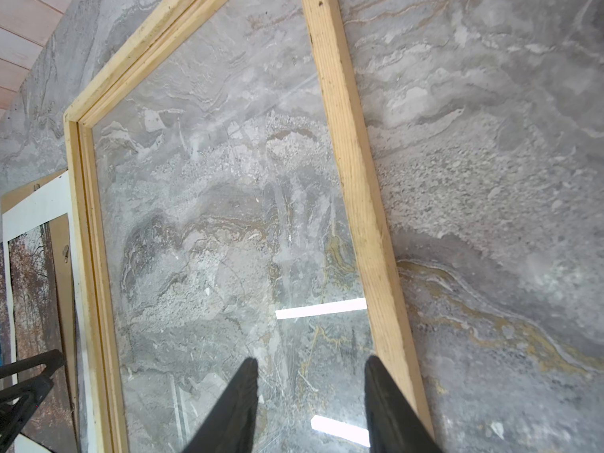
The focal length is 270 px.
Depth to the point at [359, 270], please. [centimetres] It's 14.1 cm away.
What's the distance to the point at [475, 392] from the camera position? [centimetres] Close to 12.5 cm.
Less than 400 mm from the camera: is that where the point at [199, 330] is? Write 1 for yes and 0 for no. 1
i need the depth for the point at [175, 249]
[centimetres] The camera is 24.2 cm from the point at [175, 249].
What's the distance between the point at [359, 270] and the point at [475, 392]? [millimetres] roughly 75 mm
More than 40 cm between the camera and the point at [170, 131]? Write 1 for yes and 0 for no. 0
